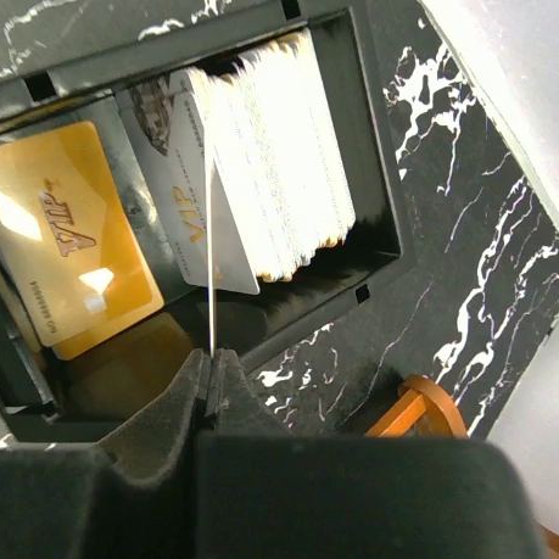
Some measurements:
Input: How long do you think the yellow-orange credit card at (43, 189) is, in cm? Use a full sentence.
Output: Judging from the image, the yellow-orange credit card at (43, 189) is about 9.2 cm long.
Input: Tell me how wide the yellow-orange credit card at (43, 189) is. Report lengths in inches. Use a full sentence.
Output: To grasp the yellow-orange credit card at (43, 189), the gripper must open about 2.1 in.
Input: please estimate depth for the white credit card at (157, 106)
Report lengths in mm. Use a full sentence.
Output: From where the picture was taken, the white credit card at (157, 106) is about 208 mm away.
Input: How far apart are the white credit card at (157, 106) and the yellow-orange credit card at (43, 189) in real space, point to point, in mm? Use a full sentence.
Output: The real-world distance between the white credit card at (157, 106) and the yellow-orange credit card at (43, 189) is approximately 58 mm.
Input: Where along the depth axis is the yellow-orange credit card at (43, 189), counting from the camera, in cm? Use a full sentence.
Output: The distance from the camera to the yellow-orange credit card at (43, 189) is 21.7 cm.
